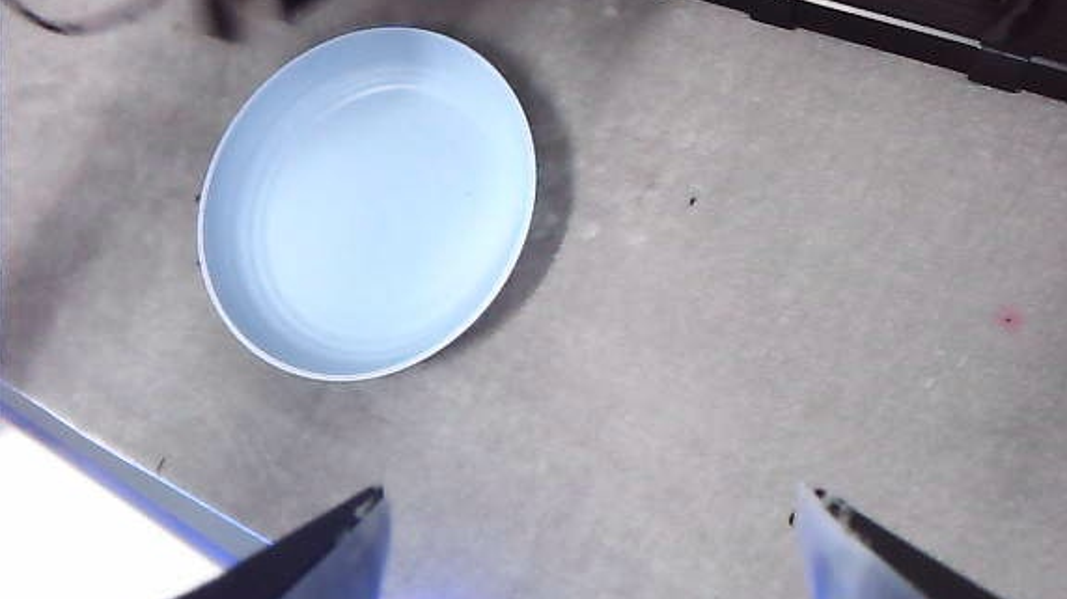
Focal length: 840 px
Q: For my lab report, what is the width of the blue plate at (370, 202)? Tell me briefly.
A: The width across the blue plate at (370, 202) works out to 20.0 cm.
Q: What distance is the blue plate at (370, 202) from the camera at? Tell me briefly.
A: The camera is separated from the blue plate at (370, 202) by 47.7 cm.
